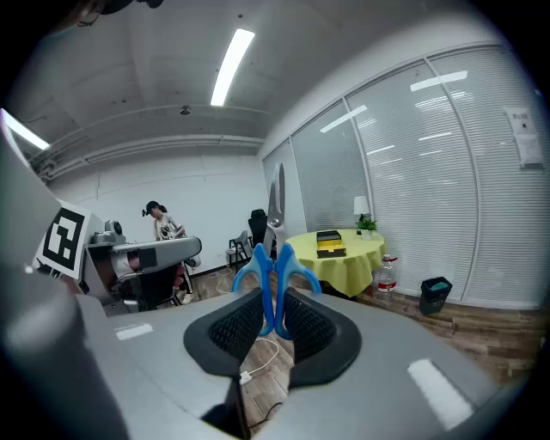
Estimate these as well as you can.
Operator: In this image, is the container at pixel (330, 243) over 1.7 feet away from the camera? Answer in JSON.
Robot: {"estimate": true}
Operator: How far from the camera would you say point (219, 240) is in feet? Answer in JSON.
Robot: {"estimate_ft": 8.9}
Operator: how far away is point (219, 148) from the camera in this shot
Give it in feet. Answer in JSON.
Robot: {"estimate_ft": 9.0}
Operator: Let me know whether point (247, 109) is farther from the camera than 4 feet. Answer in JSON.
Robot: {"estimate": true}
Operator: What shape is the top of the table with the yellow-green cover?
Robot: The top of the table looks round.
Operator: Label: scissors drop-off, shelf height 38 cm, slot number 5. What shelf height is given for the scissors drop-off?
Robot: The shelf height given is 38 cm.
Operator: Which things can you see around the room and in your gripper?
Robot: I can see scissors, a covered table with a lamp and a plant, a large clear bottle, a black bin, chairs, a person and some robotic equipment.
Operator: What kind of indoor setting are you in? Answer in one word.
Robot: Office
